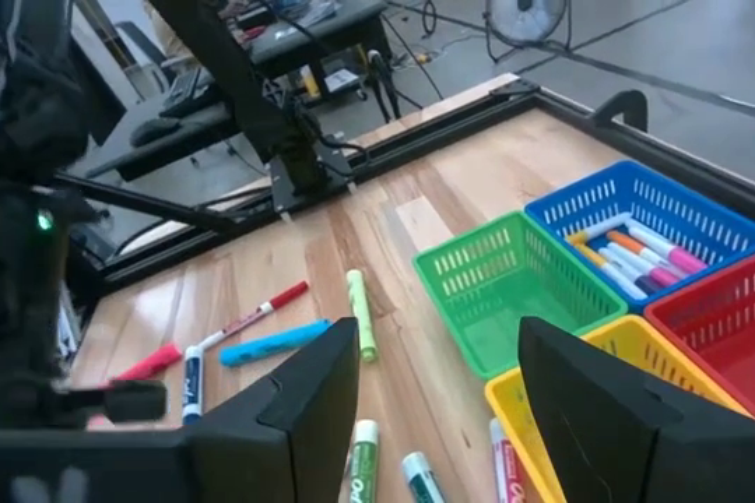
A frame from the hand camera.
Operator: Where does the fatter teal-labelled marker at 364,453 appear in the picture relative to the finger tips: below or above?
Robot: below
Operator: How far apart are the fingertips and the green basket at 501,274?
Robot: 34.2 centimetres
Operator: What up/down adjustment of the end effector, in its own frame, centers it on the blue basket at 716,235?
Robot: down 5.3 centimetres
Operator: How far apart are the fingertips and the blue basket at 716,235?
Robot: 33.8 centimetres
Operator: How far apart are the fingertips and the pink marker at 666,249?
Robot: 34.4 centimetres
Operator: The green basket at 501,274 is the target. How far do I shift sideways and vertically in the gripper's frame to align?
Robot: right 9.0 centimetres, down 11.6 centimetres
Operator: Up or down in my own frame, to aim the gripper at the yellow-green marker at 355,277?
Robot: down
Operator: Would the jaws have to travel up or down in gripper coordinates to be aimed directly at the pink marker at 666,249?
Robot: down
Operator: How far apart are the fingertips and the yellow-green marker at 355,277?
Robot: 37.8 centimetres
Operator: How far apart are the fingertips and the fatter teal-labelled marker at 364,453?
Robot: 25.2 centimetres
